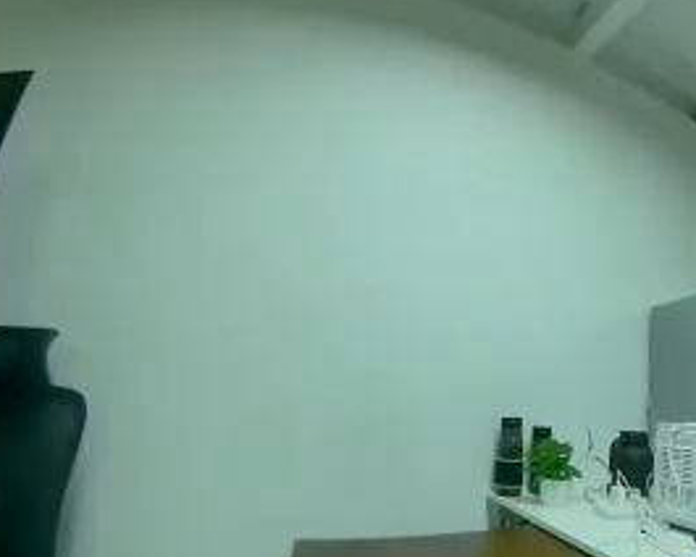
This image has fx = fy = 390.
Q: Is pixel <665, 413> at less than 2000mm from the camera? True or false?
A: true
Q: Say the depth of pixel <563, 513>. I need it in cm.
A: 75.9cm
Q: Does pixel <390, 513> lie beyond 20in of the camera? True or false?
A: true
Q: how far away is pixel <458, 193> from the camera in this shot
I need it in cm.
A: 131.1cm
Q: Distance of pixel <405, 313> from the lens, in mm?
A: 1189mm
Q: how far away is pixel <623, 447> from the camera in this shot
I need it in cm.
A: 83.7cm
